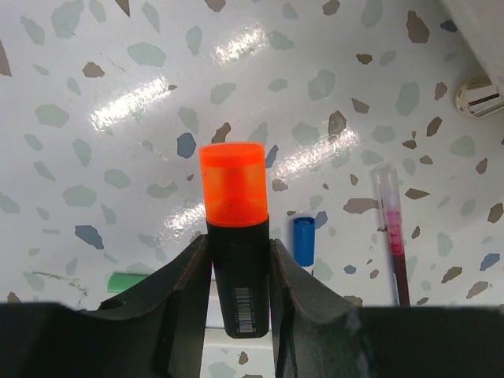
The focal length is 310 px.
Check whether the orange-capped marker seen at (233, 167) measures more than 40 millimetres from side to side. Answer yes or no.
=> No.
